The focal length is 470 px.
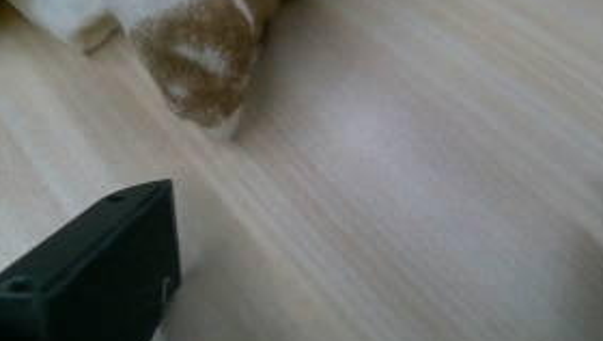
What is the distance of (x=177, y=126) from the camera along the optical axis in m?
0.119

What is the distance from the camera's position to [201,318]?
0.321 ft

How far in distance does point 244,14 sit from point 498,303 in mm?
80

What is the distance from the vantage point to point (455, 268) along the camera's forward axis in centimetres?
9.6

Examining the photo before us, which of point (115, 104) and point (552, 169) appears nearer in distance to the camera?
point (552, 169)

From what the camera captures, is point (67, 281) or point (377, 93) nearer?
point (67, 281)

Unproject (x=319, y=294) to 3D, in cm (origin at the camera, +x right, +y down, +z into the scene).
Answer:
(0.4, 2.6, 9.7)

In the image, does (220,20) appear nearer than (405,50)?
Yes

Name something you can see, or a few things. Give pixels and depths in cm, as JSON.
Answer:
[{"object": "cloth", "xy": [186, 3], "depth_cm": 9.6}]

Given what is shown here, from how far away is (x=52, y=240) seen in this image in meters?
0.064

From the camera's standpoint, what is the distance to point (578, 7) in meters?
0.122

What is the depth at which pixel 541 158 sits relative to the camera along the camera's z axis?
0.342 ft

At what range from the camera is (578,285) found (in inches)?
3.59

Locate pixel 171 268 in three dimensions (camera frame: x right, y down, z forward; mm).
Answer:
(-22, 17, 85)

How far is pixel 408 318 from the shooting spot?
0.305ft

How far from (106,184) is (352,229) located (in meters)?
0.058
